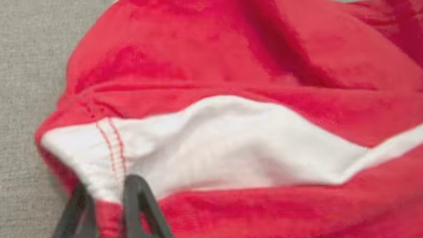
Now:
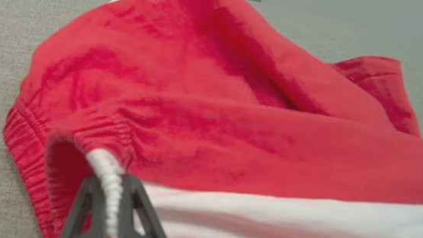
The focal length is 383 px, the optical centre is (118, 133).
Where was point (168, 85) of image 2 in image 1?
[206, 79]
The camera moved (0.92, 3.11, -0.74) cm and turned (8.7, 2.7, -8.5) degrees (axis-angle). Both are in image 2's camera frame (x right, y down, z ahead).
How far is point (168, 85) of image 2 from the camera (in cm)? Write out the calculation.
In image 1: (206, 79)
Lens distortion: small
Corrected for the turn = (206, 79) rotated by (-8.7, -2.7, 8.5) degrees = (189, 150)
Disparity in y = 150 - 85 = 65 px
Pixels from centre = 150 - 133 = 17 px
Depth = (focal length × move down - pixels from centre × move ahead) / disparity = (383 × 3.11 - 17 × (-0.74)) / 65 = (1191.13 - (-12.58)) / 65 = 1203.71 / 65 = 18.5 cm
